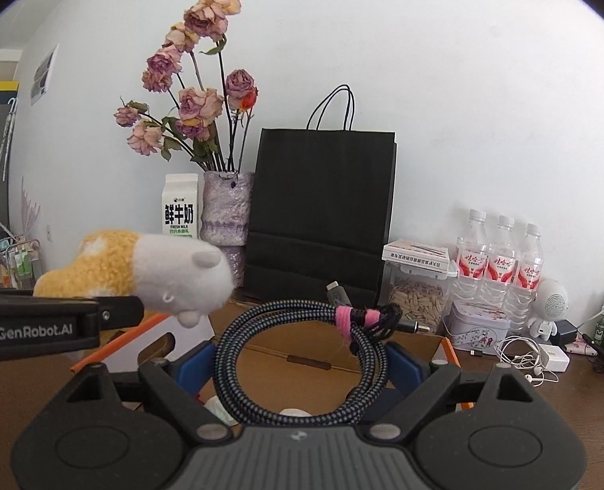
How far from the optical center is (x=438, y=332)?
1.522 ft

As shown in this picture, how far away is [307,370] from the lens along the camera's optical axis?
0.347m

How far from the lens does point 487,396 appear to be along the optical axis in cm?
6.0

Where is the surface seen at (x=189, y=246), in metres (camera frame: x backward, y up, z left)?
(-0.170, 0.000, 0.068)

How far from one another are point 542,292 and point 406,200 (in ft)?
1.098

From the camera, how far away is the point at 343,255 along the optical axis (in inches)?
19.49

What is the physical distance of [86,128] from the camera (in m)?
0.900

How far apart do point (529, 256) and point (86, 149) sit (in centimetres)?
143.6

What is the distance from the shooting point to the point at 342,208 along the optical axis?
48.7cm

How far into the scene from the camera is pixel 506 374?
70 mm

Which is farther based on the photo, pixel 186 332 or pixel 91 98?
pixel 91 98

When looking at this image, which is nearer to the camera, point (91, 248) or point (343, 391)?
point (91, 248)

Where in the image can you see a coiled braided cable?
(311, 358)

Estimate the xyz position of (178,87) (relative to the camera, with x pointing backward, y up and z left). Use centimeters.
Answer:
(-69.2, 45.1, 34.1)

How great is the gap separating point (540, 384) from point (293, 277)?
1.544 ft

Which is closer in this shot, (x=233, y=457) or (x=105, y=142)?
(x=233, y=457)

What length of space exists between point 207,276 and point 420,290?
1.257 feet

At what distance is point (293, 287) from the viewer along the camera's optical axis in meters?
0.538

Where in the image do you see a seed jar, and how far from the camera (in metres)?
[414,299], 0.450 metres
